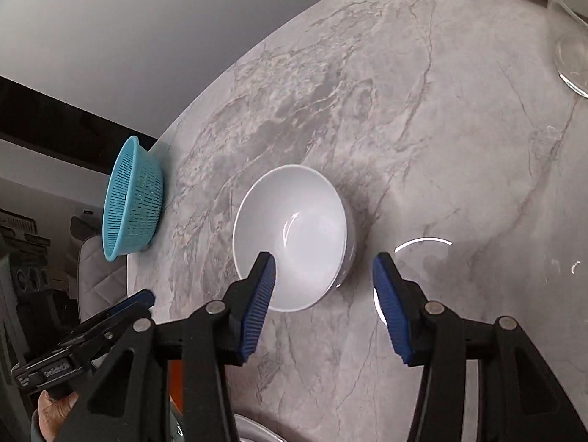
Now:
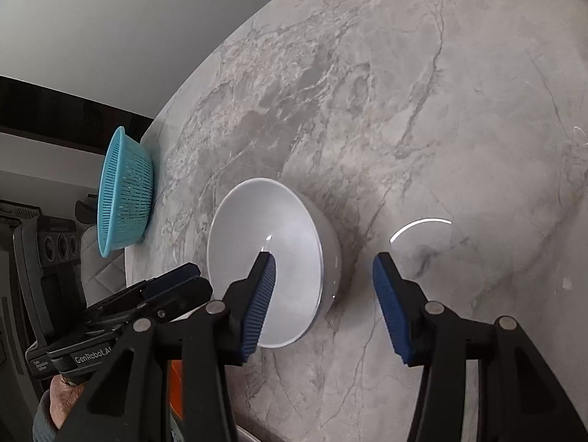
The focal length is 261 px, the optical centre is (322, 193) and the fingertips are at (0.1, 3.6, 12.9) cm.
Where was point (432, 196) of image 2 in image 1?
[427, 178]
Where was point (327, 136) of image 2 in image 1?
[339, 138]
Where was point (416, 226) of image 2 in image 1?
[415, 204]
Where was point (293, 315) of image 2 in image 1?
[313, 289]
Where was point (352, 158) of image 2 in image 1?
[360, 154]
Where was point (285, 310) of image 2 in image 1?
[304, 282]
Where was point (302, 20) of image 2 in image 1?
[312, 44]
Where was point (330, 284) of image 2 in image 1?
[348, 257]
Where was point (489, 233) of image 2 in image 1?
[475, 204]
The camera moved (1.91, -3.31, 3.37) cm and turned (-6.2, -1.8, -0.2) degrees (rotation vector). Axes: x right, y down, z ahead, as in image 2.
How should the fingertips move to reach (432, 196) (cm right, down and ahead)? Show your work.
Match in image 1: (427, 178)
Lens distortion: small
With the camera's turn undone = (427, 178) rotated by (6.2, 1.8, 0.2) degrees = (438, 149)
Disparity in y = 149 - 196 = -47 px
Pixels from centre = 149 - 193 = -44 px
Depth = (focal length * move down - pixels from centre * move ahead) / disparity = (261 * (-3.31) - (-44) * 3.37) / (-47) = (-863.91 - (-148.28)) / (-47) = -715.63 / (-47) = 15.2 cm
Right of the camera ≈ 6.9 cm
Down from the camera ≈ 0.2 cm
From the fingertips = (right, down, depth) - fingertips = (6.9, 0.2, 15.2) - (0.1, 3.6, 12.9) = (6.8, -3.4, 2.3) cm
Between the fingers? no
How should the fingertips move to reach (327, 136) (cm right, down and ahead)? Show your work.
Match in image 1: (339, 138)
Lens distortion: small
With the camera's turn undone = (339, 138) rotated by (6.2, 1.8, 0.2) degrees = (348, 108)
Disparity in y = 108 - 136 = -28 px
Pixels from centre = 108 - 193 = -85 px
Depth = (focal length * move down - pixels from centre * move ahead) / disparity = (261 * (-3.31) - (-85) * 3.37) / (-28) = (-863.91 - (-286.45)) / (-28) = -577.46 / (-28) = 20.6 cm
Right of the camera = (x - centre x) * depth / focal length = (327 - 322) * 20.6 / 261 = 0.4 cm
Down from the camera = (y - centre y) * depth / focal length = (136 - 193) * 20.6 / 261 = -4.5 cm
From the fingertips = (right, down, depth) - fingertips = (0.4, -4.5, 20.6) - (0.1, 3.6, 12.9) = (0.3, -8.1, 7.7) cm
Between the fingers? no
